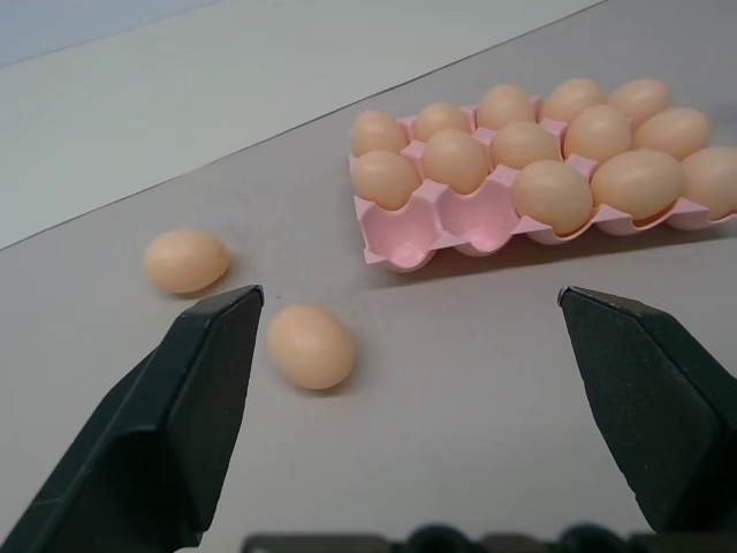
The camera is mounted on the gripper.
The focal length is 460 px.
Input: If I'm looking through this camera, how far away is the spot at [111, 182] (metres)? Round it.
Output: 0.36 m.
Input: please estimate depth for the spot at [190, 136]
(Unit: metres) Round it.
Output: 0.39 m.
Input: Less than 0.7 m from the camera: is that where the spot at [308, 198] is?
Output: Yes.
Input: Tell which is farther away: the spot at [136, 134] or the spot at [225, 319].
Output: The spot at [136, 134].
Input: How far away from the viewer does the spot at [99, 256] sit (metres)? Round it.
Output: 0.30 m.
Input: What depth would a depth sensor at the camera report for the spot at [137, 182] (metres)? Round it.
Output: 0.35 m.
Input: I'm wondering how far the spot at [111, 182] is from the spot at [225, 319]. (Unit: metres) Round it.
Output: 0.34 m.
